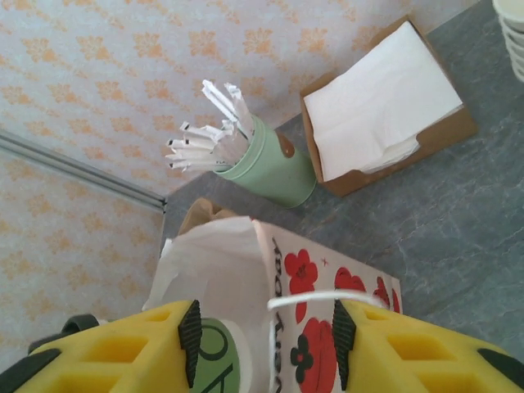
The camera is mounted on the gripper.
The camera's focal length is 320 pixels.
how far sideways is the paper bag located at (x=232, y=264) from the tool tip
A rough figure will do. 33 millimetres left.
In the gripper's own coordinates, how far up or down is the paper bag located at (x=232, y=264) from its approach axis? 124 millimetres down.
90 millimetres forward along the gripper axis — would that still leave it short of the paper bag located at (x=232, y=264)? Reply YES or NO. YES.
